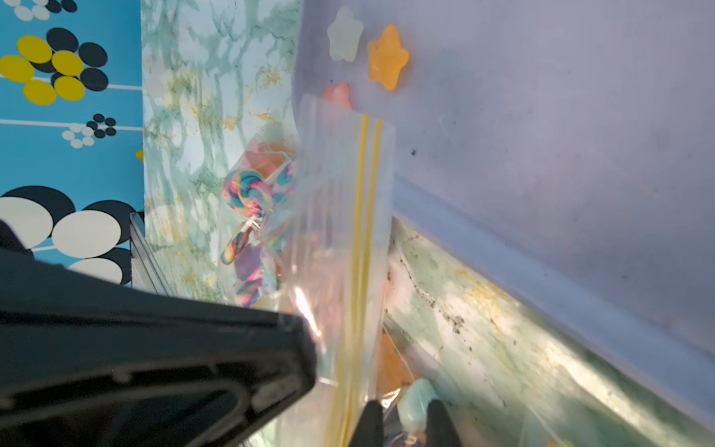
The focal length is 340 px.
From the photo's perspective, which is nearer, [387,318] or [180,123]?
[387,318]

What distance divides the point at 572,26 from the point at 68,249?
0.68m

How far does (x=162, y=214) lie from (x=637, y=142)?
0.48 m

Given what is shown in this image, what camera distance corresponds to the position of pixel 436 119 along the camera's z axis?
12.7 cm

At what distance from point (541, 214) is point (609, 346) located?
39 millimetres

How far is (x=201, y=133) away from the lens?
0.32 m

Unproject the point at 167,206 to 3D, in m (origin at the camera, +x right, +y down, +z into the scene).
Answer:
(-0.219, -0.019, 0.429)

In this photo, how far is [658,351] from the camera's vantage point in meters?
0.08

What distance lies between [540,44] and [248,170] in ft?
0.51

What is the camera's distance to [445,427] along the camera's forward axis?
0.261ft

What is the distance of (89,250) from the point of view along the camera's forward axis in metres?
0.58

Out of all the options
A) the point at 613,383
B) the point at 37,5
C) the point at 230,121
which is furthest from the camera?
the point at 37,5

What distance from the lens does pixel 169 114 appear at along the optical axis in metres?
0.39

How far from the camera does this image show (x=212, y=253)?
33.8 centimetres

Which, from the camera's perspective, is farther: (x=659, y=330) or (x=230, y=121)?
(x=230, y=121)

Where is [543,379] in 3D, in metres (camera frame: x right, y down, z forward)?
(0.064, 0.049, 0.111)

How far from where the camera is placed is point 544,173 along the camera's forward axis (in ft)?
0.33

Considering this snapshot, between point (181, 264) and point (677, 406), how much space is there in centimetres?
43.7

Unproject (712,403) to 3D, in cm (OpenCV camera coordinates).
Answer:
(8.2, 3.9, 7.0)

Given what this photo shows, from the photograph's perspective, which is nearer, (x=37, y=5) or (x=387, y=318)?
(x=387, y=318)

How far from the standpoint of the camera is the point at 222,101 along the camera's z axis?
0.28m

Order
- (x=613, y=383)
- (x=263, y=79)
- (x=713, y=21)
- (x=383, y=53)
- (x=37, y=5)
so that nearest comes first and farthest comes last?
1. (x=713, y=21)
2. (x=613, y=383)
3. (x=383, y=53)
4. (x=263, y=79)
5. (x=37, y=5)
